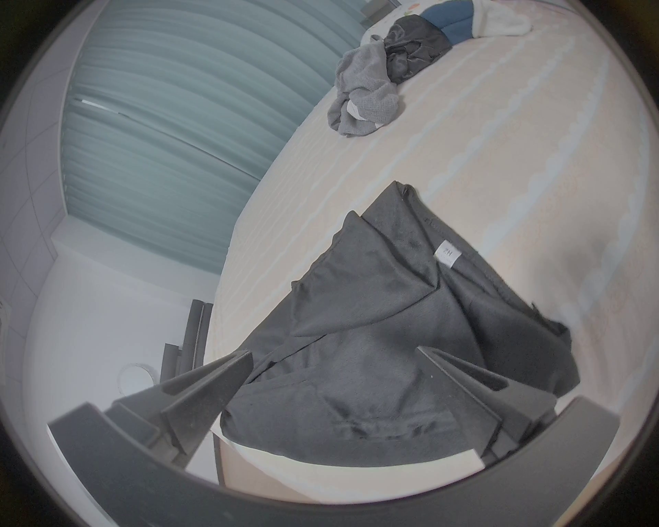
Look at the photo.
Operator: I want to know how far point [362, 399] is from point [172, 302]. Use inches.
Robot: 104.0 inches
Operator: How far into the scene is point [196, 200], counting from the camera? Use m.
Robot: 1.427 meters
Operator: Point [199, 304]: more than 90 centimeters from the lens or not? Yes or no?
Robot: yes
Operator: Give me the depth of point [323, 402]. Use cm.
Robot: 16.2 centimeters
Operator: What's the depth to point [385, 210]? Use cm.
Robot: 17.9 centimeters
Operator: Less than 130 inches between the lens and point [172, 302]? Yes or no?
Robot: yes
